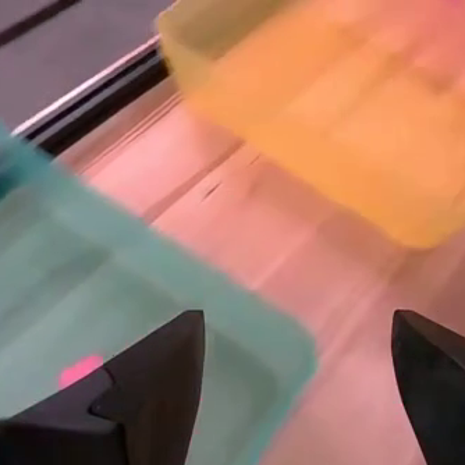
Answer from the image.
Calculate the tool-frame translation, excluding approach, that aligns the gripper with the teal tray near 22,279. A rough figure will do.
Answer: Left 17 cm, down 6 cm
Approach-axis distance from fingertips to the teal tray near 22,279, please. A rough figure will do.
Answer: 18 cm
